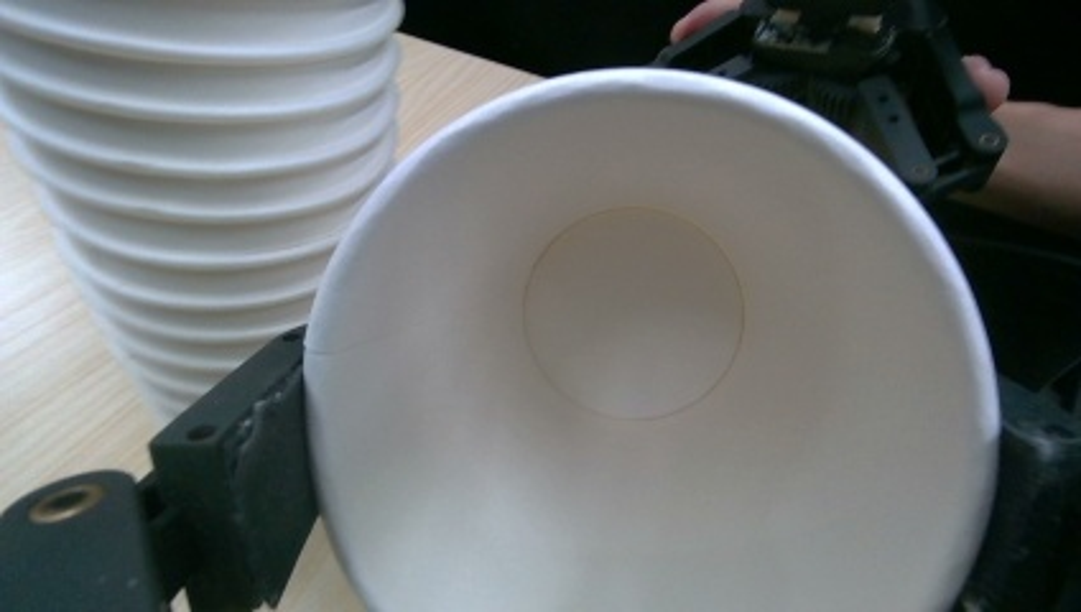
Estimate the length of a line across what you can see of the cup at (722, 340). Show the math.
True size ≈ 8.5 cm
Endpoints: (307, 340), (985, 340)
Size in the image = 985 - 307 = 678 px
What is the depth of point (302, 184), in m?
0.127
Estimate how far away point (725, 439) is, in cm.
10.7
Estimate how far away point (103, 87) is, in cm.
10.8
